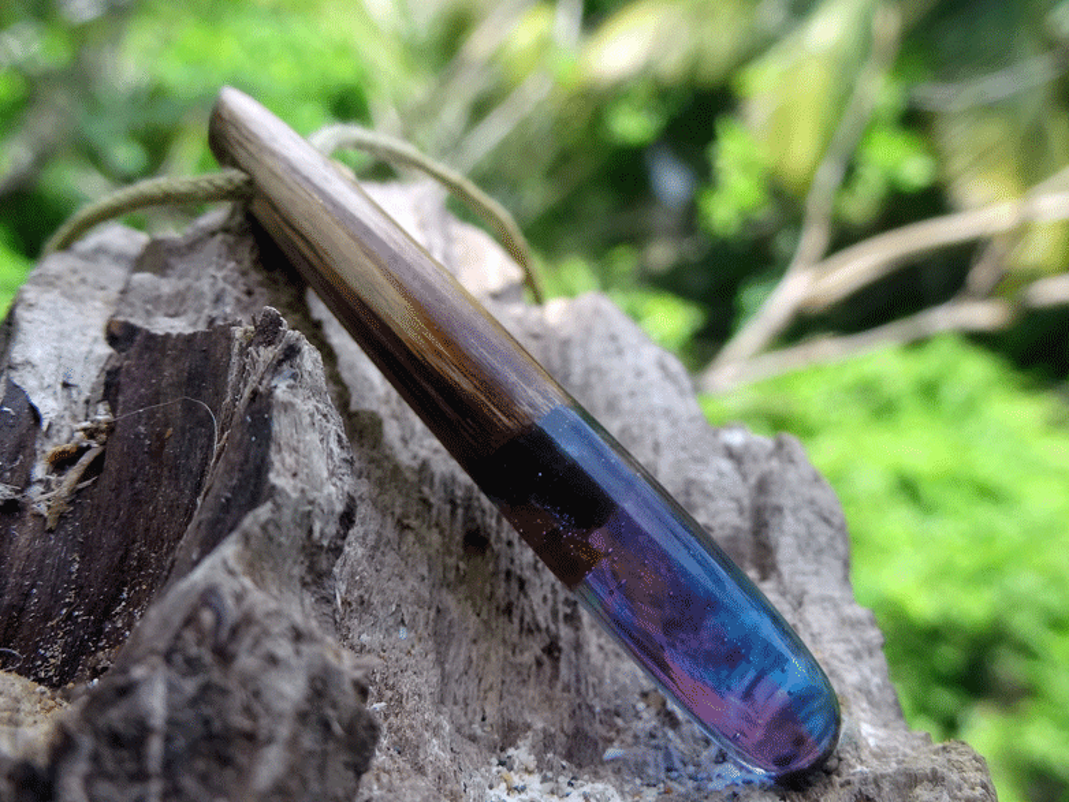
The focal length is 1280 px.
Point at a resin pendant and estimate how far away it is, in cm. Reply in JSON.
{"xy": [544, 461], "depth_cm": 7.4}
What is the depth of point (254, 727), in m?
0.056
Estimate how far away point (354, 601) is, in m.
0.077
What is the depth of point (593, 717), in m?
0.081
